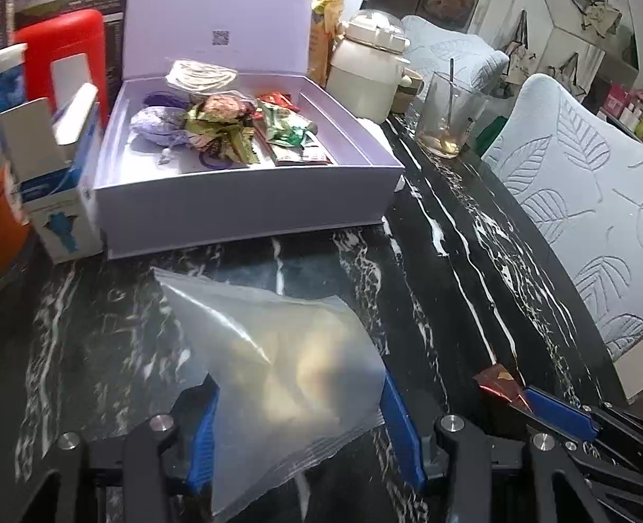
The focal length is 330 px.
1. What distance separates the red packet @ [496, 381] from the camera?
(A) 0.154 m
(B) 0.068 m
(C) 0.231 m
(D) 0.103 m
(A) 0.154 m
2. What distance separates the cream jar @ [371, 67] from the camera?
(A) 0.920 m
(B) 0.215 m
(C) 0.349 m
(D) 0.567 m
(C) 0.349 m
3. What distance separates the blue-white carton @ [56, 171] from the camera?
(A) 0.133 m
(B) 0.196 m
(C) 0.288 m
(A) 0.133 m
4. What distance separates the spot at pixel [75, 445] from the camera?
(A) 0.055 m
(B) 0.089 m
(A) 0.055 m
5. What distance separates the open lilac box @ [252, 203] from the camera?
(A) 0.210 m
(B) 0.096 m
(A) 0.210 m
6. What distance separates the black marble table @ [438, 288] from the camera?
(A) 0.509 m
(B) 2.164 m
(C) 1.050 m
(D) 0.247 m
(D) 0.247 m
